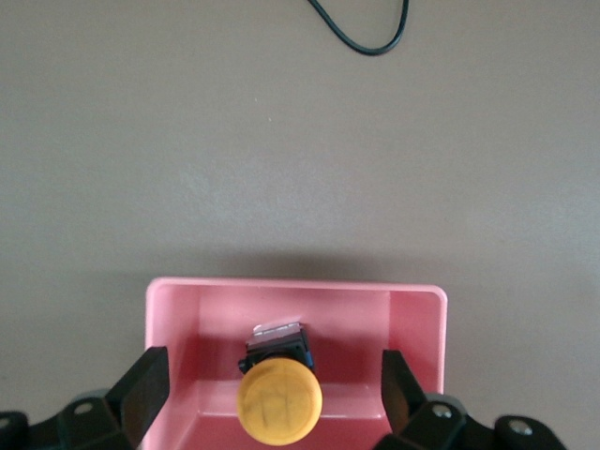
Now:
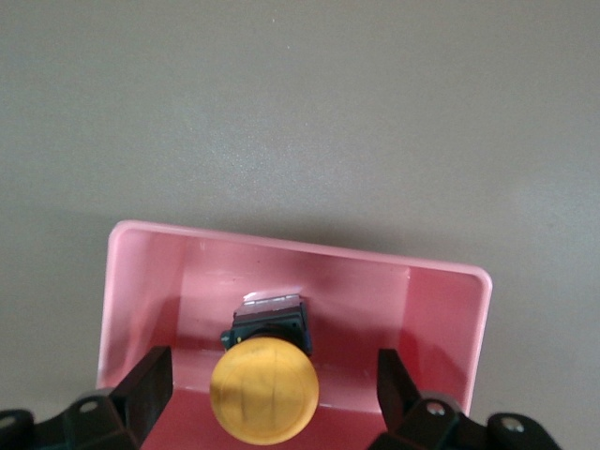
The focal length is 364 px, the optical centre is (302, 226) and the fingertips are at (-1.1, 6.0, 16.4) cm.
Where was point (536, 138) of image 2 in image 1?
[479, 171]
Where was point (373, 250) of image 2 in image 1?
[356, 279]
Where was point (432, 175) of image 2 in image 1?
[399, 210]
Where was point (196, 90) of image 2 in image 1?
[197, 161]
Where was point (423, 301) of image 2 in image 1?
[399, 317]
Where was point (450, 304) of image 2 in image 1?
[420, 317]
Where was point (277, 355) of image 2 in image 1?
[286, 371]
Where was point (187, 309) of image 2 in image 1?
[208, 345]
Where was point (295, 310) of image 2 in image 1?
[297, 336]
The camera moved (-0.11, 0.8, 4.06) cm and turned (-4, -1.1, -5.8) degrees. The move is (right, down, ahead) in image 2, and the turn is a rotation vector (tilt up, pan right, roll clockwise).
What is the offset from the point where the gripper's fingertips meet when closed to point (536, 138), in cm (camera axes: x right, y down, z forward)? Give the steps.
Match in image 1: (479, 171)
Lens distortion: small
Without the rotation = (479, 171) rotated by (4, 1.1, 5.8) degrees = (496, 163)
Disparity in x = 496 - 536 = -40 px
Pixels from centre = 496 - 302 = 194 px
Depth = (focal length * move right - pixels from centre * move ahead) / disparity = (364 * (-0.11) - 194 * 4.06) / (-40) = (-40.04 - 787.64) / (-40) = -827.68 / (-40) = 20.7 cm
Right of the camera: about 13.5 cm
Down from the camera: about -5.1 cm
Offset = (right, down, depth) - fingertips = (13.5, -5.1, 20.7) - (-1.1, 6.0, 16.4) = (14.6, -11.1, 4.3) cm
Would closing now pinch that exact spot? no
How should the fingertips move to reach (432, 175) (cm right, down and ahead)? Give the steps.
Match in image 1: (399, 210)
Lens distortion: small
Without the rotation = (399, 210) rotated by (4, 1.1, 5.8) degrees = (409, 195)
Disparity in x = 409 - 432 = -23 px
Pixels from centre = 409 - 302 = 107 px
Depth = (focal length * move right - pixels from centre * move ahead) / disparity = (364 * (-0.11) - 107 * 4.06) / (-23) = (-40.04 - 434.42) / (-23) = -474.46 / (-23) = 20.6 cm
Right of the camera = (x - centre x) * depth / focal length = (432 - 302) * 20.6 / 364 = 7.4 cm
Down from the camera = (y - centre y) * depth / focal length = (175 - 226) * 20.6 / 364 = -2.9 cm
Offset = (right, down, depth) - fingertips = (7.4, -2.9, 20.6) - (-1.1, 6.0, 16.4) = (8.5, -8.9, 4.2) cm
Would closing now pinch that exact spot? no
